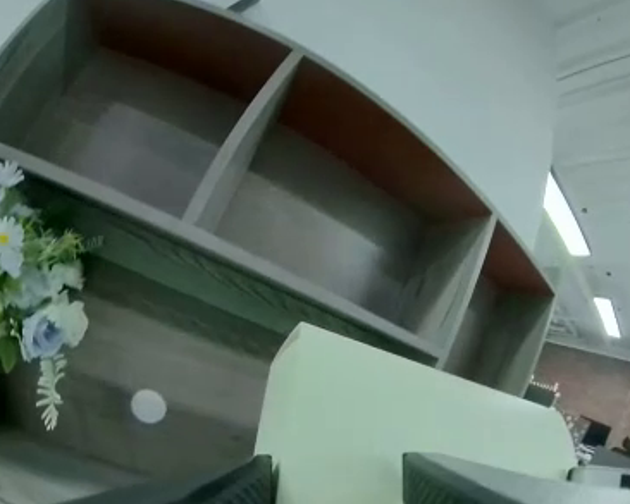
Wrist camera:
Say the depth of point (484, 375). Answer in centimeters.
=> About 42.0 cm.
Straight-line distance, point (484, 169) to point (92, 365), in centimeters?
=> About 77.4 cm.
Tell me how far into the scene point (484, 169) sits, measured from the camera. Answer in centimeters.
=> About 51.5 cm.
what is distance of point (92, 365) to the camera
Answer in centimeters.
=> About 25.8 cm.
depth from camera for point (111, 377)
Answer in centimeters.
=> About 26.4 cm.
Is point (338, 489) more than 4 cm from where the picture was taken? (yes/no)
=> Yes.
